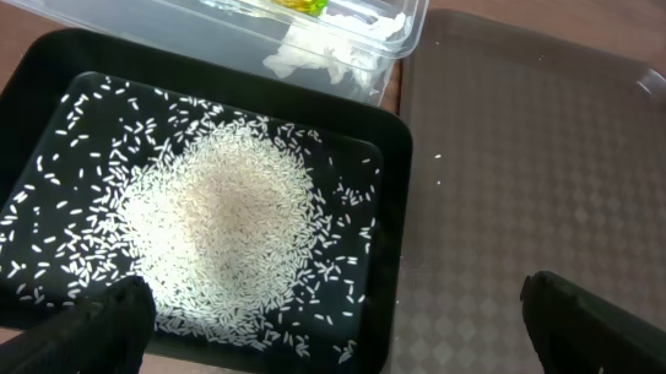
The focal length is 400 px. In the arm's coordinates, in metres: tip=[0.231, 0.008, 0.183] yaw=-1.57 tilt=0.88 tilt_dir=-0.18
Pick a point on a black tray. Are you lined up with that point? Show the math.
Black tray: at (75, 53)
Going straight down, the gripper lands at: (271, 313)
Gap right in the picture ≈ -0.155 m
Gap up in the picture ≈ 0.172 m
Picture right, in the arm's axes = (cos(yaw), sin(yaw)) = (cos(-1.57), sin(-1.57)) = (0.001, -1.000)
Picture up, in the arm's axes = (-sin(yaw), cos(yaw)) = (1.000, 0.001)
Move = gap right × picture right + gap up × picture up = -0.155 × (0.001, -1.000) + 0.172 × (1.000, 0.001) = (0.172, 0.155) m
Goal = tip + move = (0.231, 0.008) + (0.172, 0.155) = (0.403, 0.163) m
Length of the move = √(0.172² + 0.155²) = 0.232 m
Lined up (within 0.02 m)? 0.232 ≥ 0.02, so no
